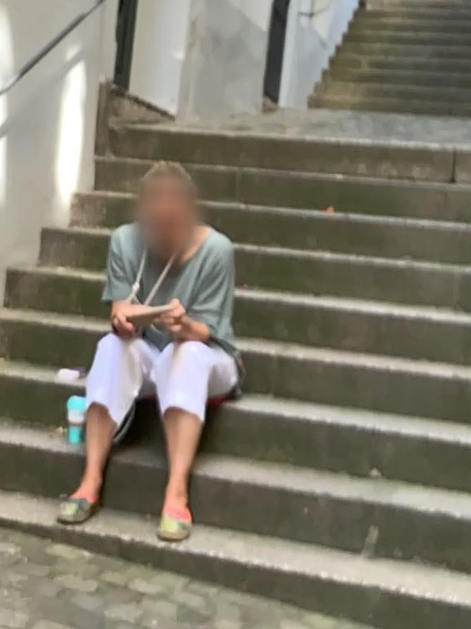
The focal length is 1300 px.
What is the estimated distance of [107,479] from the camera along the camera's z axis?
414 centimetres

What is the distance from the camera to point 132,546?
3.73 meters

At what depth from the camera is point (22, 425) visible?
4403mm

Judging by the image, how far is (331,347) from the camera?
465cm

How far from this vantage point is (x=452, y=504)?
395 centimetres

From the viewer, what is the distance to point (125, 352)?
13.1 ft
